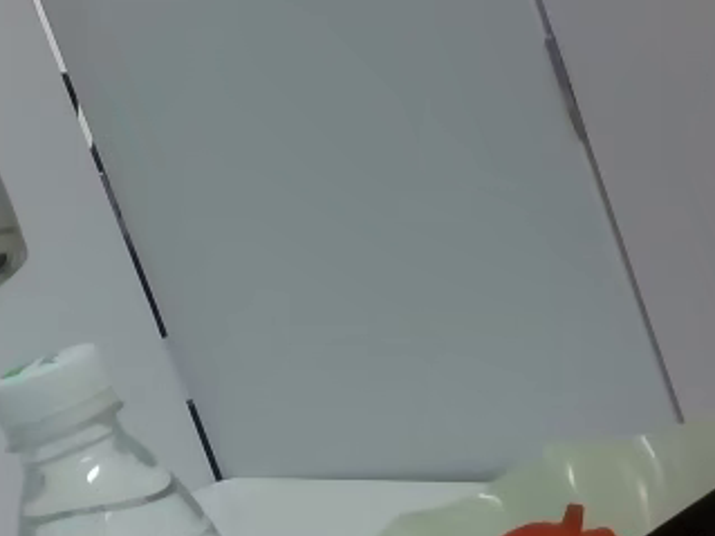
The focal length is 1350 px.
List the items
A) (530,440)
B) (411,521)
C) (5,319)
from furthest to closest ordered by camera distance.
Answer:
(5,319), (530,440), (411,521)

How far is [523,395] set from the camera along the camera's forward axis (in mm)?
682

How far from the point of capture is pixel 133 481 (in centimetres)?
35.3

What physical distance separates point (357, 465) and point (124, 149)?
253mm

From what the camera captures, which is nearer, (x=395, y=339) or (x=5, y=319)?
(x=395, y=339)

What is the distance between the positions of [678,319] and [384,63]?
0.19m

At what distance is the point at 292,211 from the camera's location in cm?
76.4

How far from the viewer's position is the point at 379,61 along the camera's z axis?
67.0 centimetres

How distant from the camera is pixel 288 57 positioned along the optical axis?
0.72 meters

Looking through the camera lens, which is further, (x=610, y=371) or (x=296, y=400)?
(x=296, y=400)

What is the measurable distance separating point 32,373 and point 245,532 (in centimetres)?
45.3

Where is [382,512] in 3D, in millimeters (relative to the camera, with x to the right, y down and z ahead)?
(13, 132, 731)

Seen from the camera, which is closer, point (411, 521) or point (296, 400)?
point (411, 521)

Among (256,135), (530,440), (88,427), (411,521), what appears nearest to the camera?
(88,427)

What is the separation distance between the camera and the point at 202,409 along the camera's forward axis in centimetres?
91.1

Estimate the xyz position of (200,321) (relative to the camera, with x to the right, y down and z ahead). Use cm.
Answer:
(-10.2, 3.5, 87.5)

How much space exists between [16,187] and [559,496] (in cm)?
47.2

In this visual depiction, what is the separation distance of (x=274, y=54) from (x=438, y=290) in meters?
0.15

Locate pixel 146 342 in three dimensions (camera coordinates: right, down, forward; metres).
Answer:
(-0.142, 0.050, 0.906)

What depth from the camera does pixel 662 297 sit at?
597mm

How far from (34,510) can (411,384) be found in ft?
1.34

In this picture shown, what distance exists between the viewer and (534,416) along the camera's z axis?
26.81 inches

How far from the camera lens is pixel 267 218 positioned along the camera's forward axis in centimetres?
78.1
